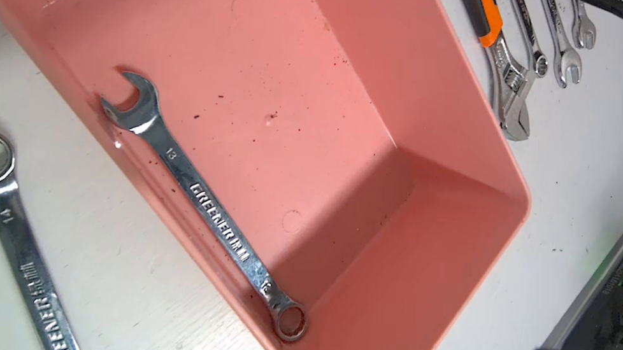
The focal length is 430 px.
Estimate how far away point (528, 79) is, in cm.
37.4
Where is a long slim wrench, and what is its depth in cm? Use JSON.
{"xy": [141, 121], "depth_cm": 21.5}
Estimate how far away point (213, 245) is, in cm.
23.4
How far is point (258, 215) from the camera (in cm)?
24.9
